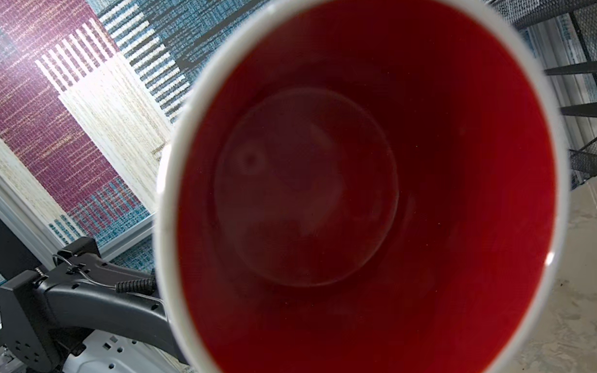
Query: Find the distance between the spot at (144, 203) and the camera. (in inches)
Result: 27 inches
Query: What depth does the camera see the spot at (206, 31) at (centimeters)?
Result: 63 centimeters
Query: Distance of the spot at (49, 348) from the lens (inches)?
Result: 15 inches
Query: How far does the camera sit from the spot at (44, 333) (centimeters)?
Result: 37 centimeters
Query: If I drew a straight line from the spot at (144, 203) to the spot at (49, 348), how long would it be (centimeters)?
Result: 35 centimeters
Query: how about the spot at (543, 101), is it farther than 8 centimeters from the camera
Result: no
